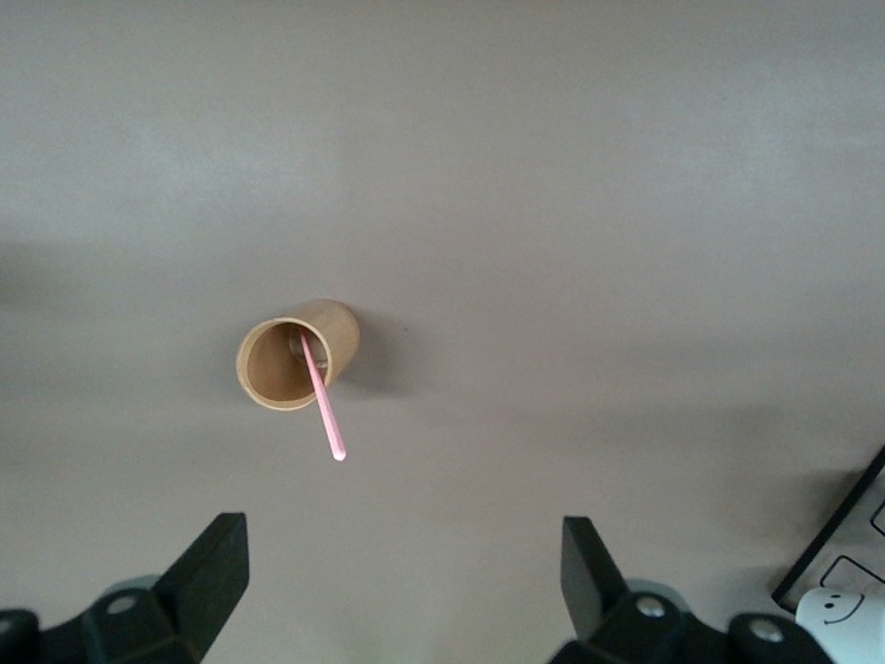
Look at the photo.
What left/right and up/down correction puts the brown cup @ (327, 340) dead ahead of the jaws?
You point straight at the brown cup @ (327, 340) after moving 8.7 cm to the left and 2.0 cm up.
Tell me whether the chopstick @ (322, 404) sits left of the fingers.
Yes
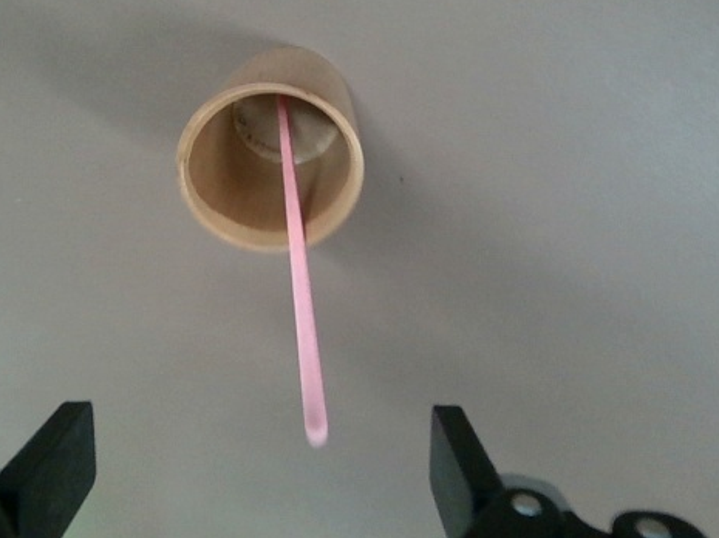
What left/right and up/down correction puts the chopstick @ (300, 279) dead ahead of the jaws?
You point straight at the chopstick @ (300, 279) after moving 0.8 cm to the right and 1.6 cm up.
